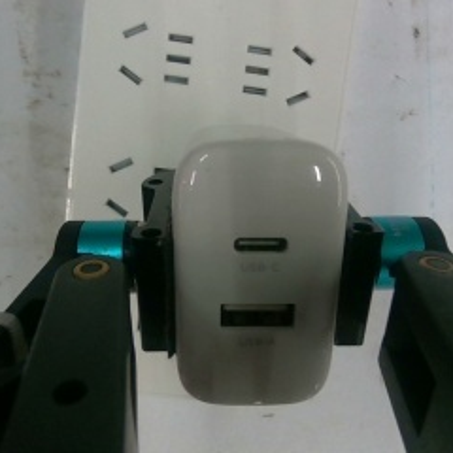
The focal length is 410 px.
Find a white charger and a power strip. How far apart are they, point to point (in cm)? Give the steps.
White charger: pixel (257, 284), depth ≈ 8.7 cm
Power strip: pixel (214, 78), depth ≈ 13.0 cm
Gap across the image ≈ 6.0 cm
Depth gap = 13.0 - 8.7 = 4.3 cm
Distance = √(gap across the image² + depth gap²) = √(6.0² + 4.3²) = 7.4 cm
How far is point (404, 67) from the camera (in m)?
0.164
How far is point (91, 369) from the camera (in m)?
0.054
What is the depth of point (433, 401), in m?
0.061
